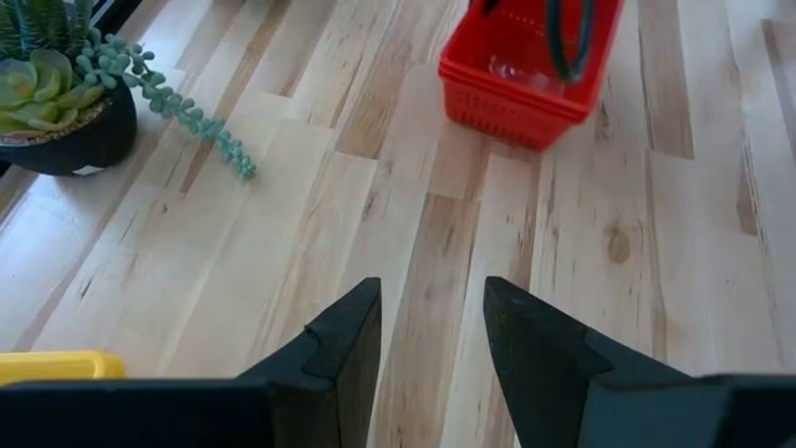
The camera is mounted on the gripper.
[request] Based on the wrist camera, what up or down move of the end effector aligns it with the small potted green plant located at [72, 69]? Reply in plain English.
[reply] Shift 6.4 centimetres up to line up.
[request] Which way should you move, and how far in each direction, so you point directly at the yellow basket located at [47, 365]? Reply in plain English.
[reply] That's 17.5 centimetres left and 6.9 centimetres down.
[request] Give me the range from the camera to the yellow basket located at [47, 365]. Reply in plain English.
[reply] Close to 18.6 centimetres.
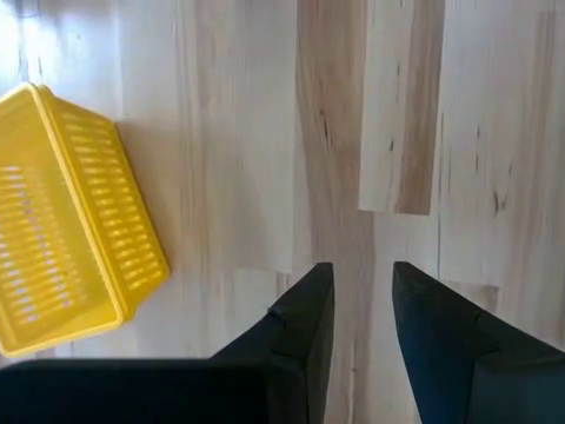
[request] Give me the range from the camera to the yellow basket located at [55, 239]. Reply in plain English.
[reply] Close to 30.0 centimetres.
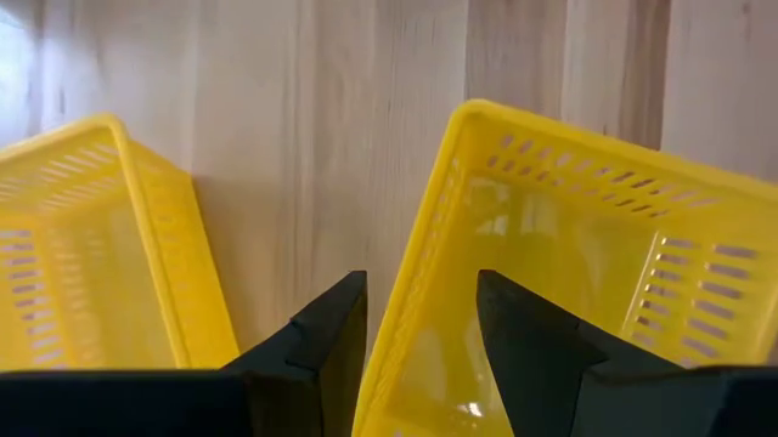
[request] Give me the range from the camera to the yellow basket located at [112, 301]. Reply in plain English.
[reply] Close to 20.1 centimetres.
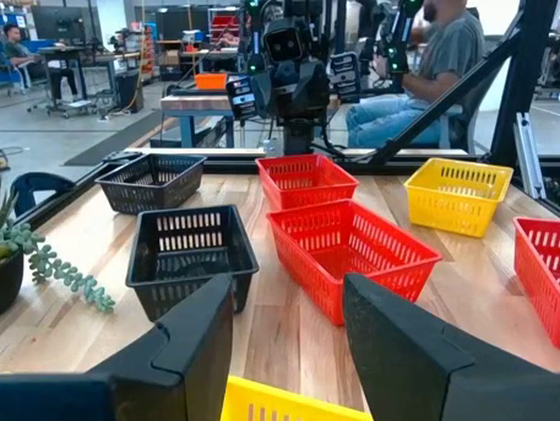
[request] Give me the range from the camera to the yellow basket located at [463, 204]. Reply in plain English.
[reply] Close to 48.3 centimetres.
